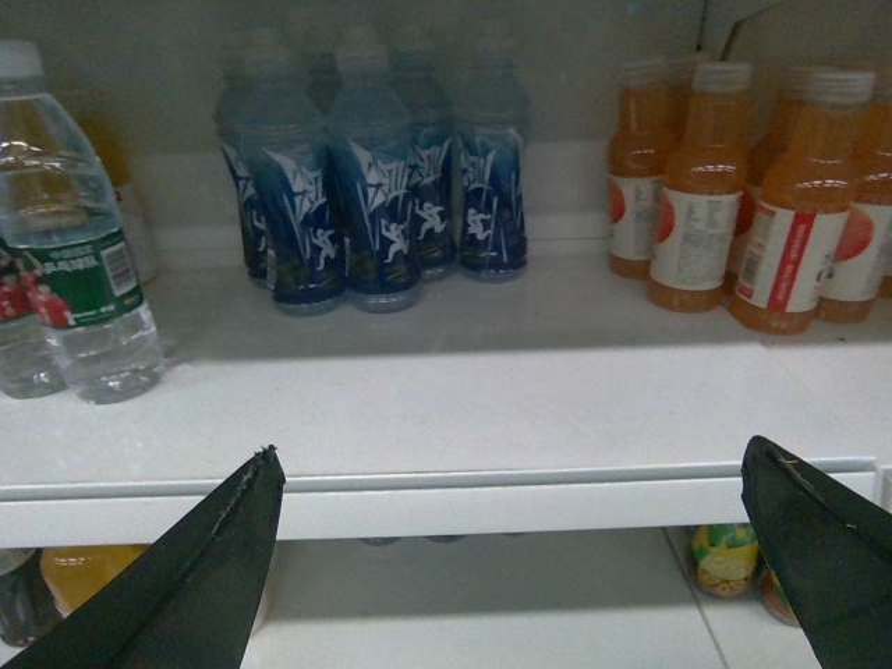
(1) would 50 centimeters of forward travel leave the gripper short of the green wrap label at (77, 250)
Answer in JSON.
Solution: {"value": false}
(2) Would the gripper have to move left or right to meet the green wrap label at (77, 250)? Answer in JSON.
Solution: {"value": "left"}
